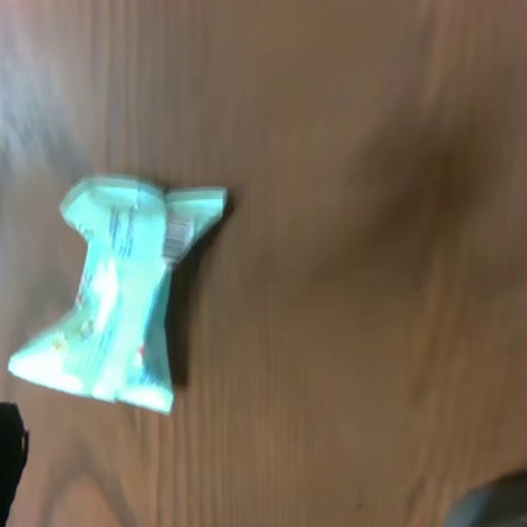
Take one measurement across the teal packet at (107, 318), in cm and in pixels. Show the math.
Actual span ~ 11.3 cm
Opposite edges: (87, 396), (143, 183)
Span in pixels = sqrt((143 - 87)**2 + (396 - 183)**2) = 220 px
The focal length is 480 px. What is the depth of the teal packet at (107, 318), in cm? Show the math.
Depth = focal length * actual span / span in pixels = 480 * 11.3 / 220 = 24.7 cm
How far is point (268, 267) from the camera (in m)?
0.281
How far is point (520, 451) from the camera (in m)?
0.094
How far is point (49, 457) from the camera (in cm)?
28.5
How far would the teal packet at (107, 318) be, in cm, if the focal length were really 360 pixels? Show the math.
Depth = focal length * actual span / span in pixels = 360 * 11.3 / 220 = 18.5 cm
